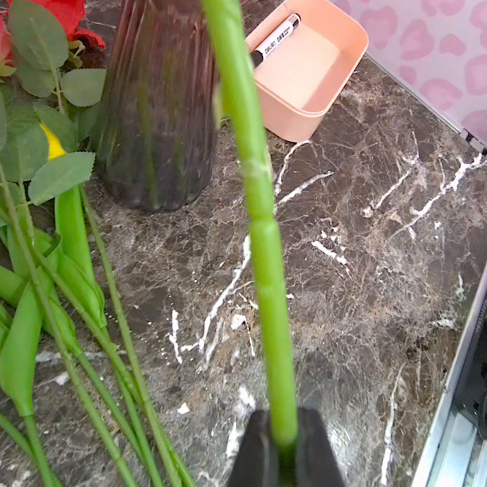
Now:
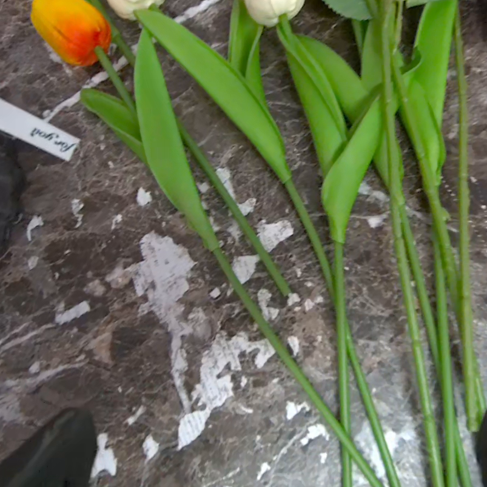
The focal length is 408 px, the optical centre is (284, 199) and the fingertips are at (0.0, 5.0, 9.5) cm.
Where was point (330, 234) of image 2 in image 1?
[19, 412]
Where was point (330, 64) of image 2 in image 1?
out of view
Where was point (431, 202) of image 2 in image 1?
[101, 342]
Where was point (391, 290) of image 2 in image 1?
[92, 428]
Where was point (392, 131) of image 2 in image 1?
[53, 301]
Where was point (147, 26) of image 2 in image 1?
out of view
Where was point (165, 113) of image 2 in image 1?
out of view
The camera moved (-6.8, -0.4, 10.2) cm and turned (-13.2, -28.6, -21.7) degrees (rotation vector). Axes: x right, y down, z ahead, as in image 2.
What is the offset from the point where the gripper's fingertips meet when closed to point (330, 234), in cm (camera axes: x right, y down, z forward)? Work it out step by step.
Same point in image 1: (19, 412)
Lens distortion: small
Corrected for the turn = (19, 412) rotated by (13.2, 28.6, 21.7) degrees = (228, 226)
Disparity in x = 228 − 330 = -102 px
Pixels from centre = 228 − 284 = -56 px
Depth = (focal length × move right − pixels from centre × move ahead) / disparity = (408 × (-6.8) − (-56) × 10.2) / (-102) = (-2774.4 − (-571.2)) / (-102) = -2203.2 / (-102) = 21.6 cm
Right of the camera ≈ 2.4 cm
Down from the camera ≈ 1.7 cm
Offset = (right, down, depth) − fingertips = (2.4, 1.7, 21.6) − (0.0, 5.0, 9.5) = (2.4, -3.3, 12.1) cm
If I closed now, would that point be between the fingertips? no
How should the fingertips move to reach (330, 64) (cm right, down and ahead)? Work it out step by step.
Same point in image 1: out of view, so can't triangulate
Depth ≈ 23.5 cm
Right of the camera ≈ 2.6 cm
Down from the camera ≈ -7.3 cm
Offset = (right, down, depth) − fingertips = (2.6, -7.3, 23.5) − (0.0, 5.0, 9.5) = (2.6, -12.3, 14.0) cm
If I closed now, would that point be between the fingertips? no
